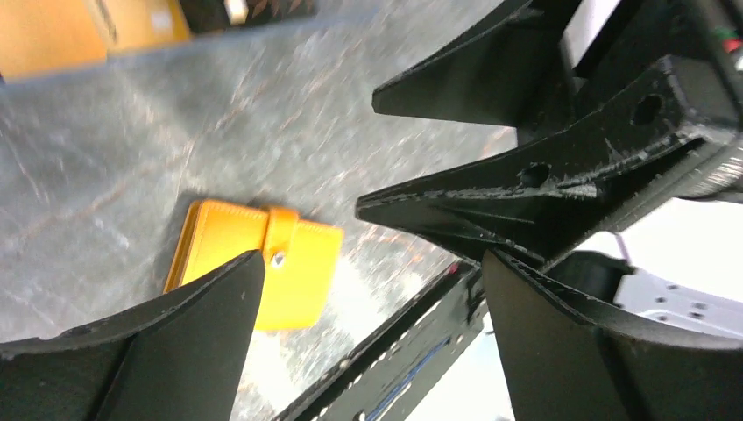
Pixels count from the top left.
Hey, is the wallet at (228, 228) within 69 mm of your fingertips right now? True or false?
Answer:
False
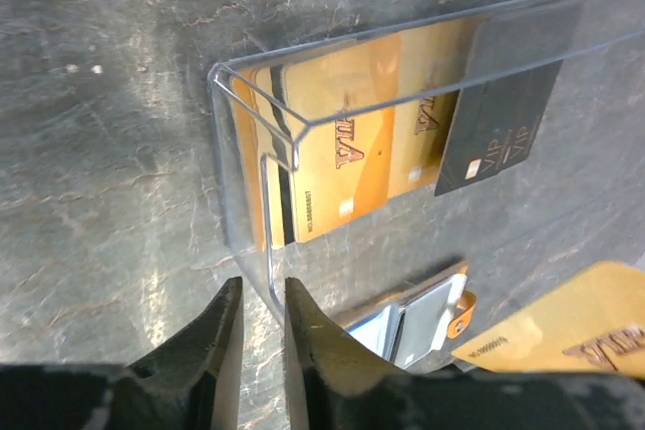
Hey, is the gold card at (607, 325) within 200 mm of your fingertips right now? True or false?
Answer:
True
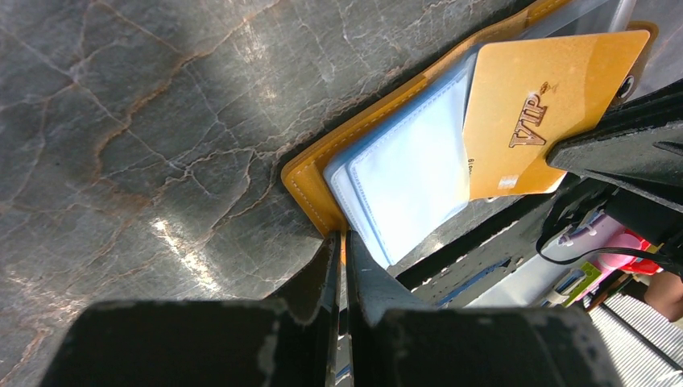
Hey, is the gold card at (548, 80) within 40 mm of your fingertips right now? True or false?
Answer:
False
